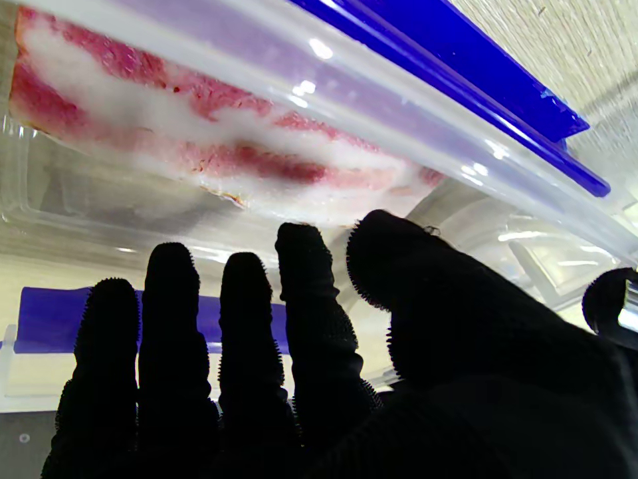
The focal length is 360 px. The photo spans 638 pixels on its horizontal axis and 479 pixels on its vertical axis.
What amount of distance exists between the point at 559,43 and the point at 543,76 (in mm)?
13

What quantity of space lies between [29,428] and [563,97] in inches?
18.39

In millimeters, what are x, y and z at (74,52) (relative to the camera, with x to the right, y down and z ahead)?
(-60, -46, 82)

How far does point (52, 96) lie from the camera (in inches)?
3.51

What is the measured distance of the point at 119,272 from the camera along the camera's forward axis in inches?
6.80

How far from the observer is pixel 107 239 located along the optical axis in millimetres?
151

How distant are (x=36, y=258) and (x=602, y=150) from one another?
277 millimetres

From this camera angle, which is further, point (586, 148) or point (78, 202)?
point (586, 148)

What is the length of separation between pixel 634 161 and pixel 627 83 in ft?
0.239

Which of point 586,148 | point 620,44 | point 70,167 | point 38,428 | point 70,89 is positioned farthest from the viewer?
point 38,428

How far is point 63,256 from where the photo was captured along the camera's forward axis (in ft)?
0.497

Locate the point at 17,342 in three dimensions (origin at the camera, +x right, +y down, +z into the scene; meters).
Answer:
(-0.106, 0.036, 0.115)

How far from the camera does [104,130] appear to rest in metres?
0.102

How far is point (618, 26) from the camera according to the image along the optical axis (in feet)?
0.451

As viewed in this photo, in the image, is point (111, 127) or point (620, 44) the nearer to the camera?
point (111, 127)

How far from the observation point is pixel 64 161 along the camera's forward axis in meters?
0.114

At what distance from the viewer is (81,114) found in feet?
0.314
